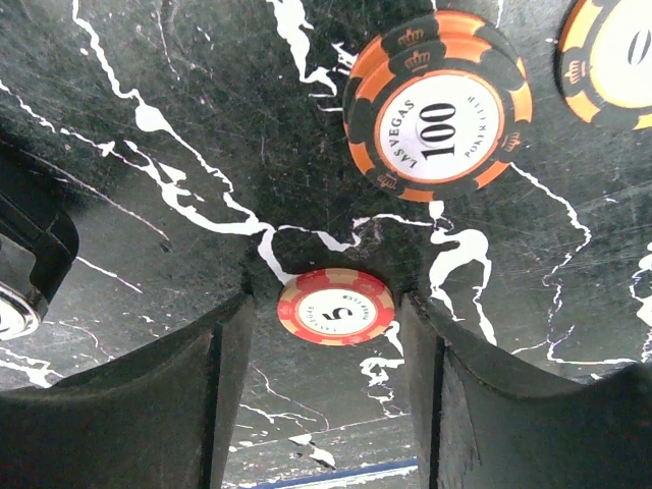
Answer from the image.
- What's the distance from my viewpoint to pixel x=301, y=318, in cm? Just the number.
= 15.3
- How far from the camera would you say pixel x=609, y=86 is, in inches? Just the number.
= 3.6
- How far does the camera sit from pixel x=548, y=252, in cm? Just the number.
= 13.1
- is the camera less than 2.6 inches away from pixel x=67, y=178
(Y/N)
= N
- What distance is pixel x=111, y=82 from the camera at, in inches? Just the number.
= 3.8
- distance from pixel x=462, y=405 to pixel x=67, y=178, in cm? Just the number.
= 10.9
